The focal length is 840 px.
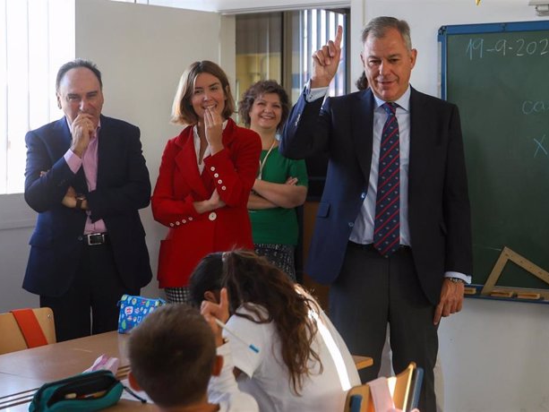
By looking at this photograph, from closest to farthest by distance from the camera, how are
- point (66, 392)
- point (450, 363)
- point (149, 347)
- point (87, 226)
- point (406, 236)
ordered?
point (149, 347), point (66, 392), point (406, 236), point (87, 226), point (450, 363)

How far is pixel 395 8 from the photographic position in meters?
4.44

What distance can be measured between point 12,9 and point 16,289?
1409 millimetres

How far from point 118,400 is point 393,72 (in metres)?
1.59

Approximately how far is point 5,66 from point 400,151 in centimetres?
213

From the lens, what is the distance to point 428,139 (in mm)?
3192

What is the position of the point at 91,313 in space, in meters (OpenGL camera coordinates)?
(-0.84, -0.49, -3.88)

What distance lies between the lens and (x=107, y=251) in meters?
3.76

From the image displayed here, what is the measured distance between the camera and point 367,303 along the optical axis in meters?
3.18

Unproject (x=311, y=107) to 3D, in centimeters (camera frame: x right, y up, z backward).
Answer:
(13, 36, -310)

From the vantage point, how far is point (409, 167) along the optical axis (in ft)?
10.3

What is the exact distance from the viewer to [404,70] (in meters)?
3.18

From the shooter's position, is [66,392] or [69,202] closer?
[66,392]

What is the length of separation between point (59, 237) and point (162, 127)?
1345 millimetres

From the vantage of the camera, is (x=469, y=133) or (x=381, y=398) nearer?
(x=381, y=398)

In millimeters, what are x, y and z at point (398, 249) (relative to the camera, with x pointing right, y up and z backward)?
(461, -161, -3138)

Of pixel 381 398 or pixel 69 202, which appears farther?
pixel 69 202

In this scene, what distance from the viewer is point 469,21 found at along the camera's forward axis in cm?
422

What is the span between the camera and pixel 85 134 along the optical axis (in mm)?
3699

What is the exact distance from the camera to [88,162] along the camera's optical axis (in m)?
3.85

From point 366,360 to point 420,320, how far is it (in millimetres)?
490

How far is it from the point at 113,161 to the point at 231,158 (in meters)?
0.54

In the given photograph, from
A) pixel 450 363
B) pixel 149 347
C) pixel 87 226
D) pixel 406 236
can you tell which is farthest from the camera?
pixel 450 363
